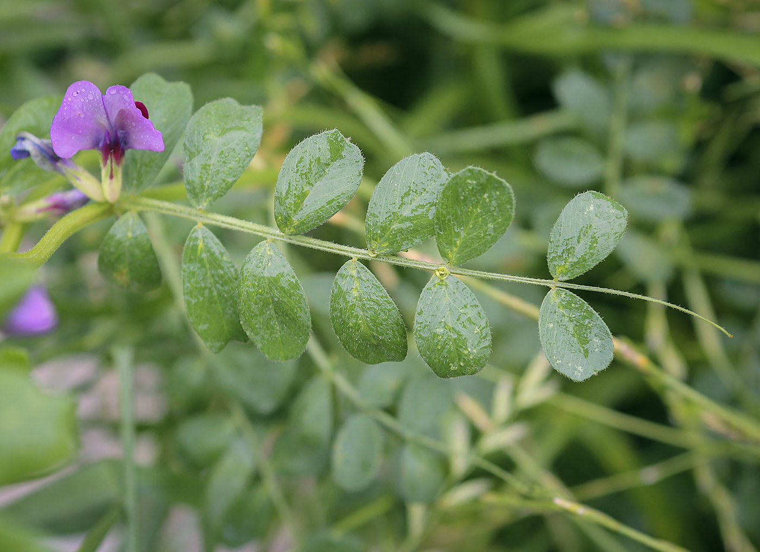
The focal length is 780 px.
the purple flower seen at 103,129 z-depth = 0.099 meters
the green leaflet seen at 210,289_width = 0.007 meters
sensor-to-hairy stem seen at 356,251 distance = 0.100 meters
the hairy stem seen at 356,251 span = 0.081 meters
